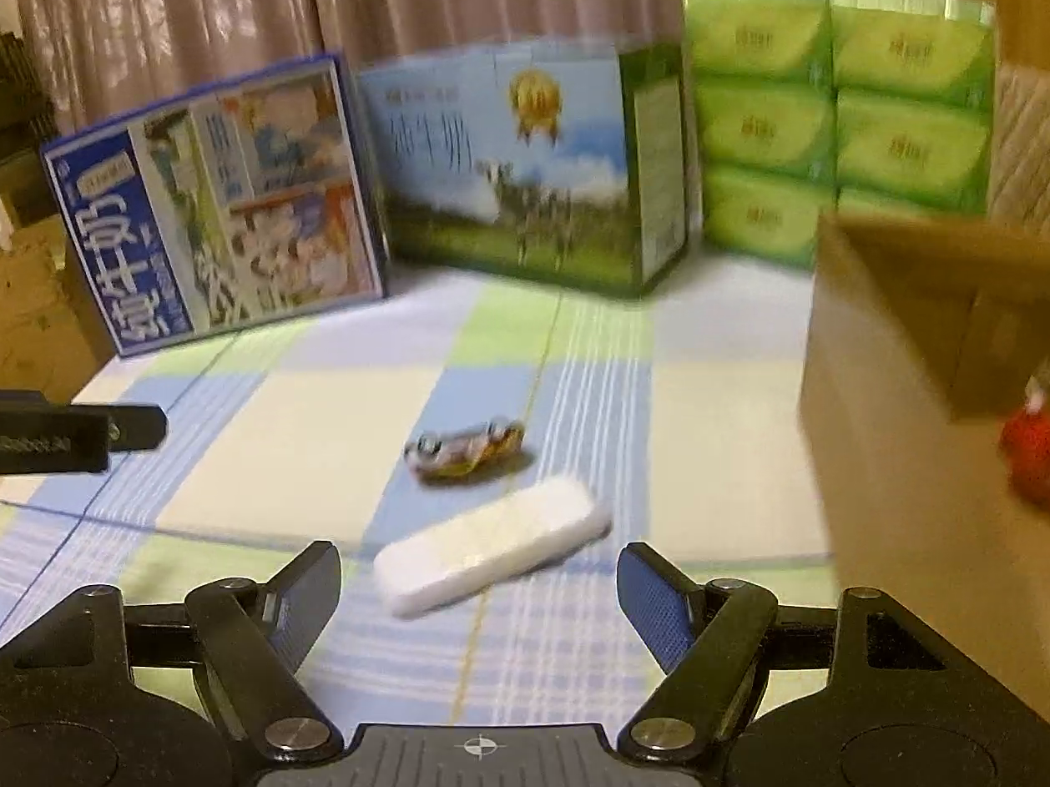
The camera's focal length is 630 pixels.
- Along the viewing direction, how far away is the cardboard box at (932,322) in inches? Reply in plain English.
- Close to 11.0 inches.
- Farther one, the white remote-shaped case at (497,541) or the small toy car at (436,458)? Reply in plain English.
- My answer is the small toy car.
